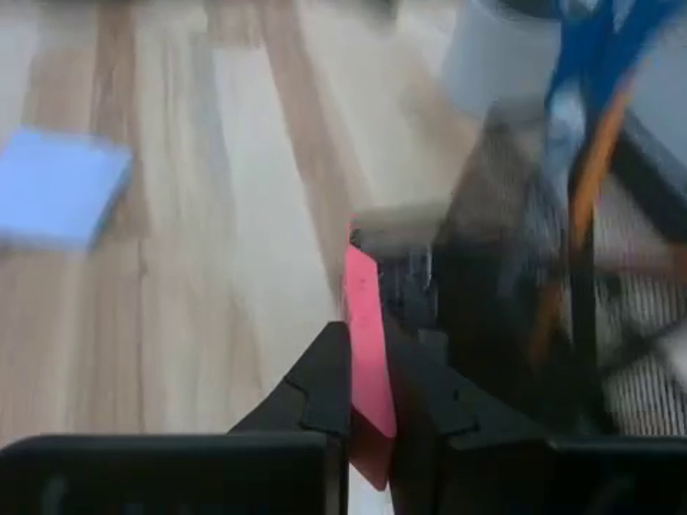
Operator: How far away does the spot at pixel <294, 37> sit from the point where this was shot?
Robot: About 39.3 centimetres.
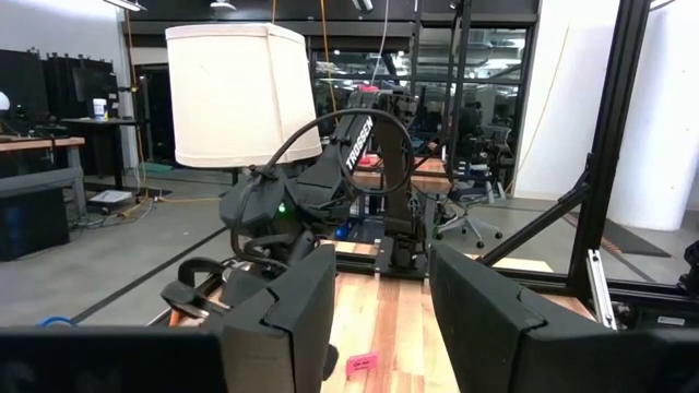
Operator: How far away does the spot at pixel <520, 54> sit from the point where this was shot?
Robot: About 361.2 centimetres.
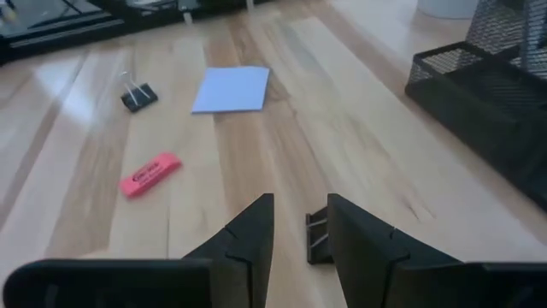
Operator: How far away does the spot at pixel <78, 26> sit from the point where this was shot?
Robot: About 46.8 centimetres.
